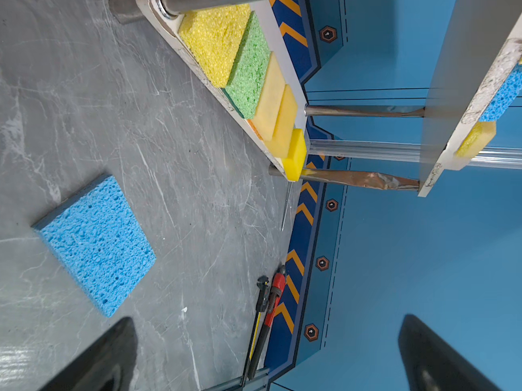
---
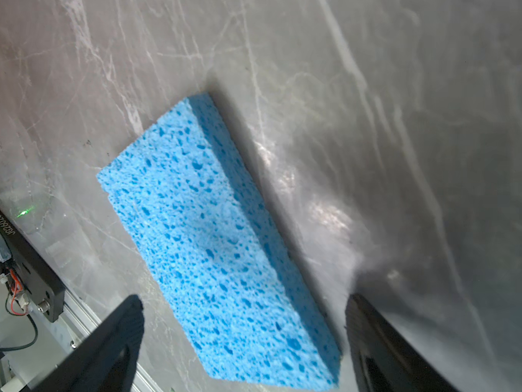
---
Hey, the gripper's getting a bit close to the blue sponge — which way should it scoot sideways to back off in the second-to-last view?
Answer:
Right
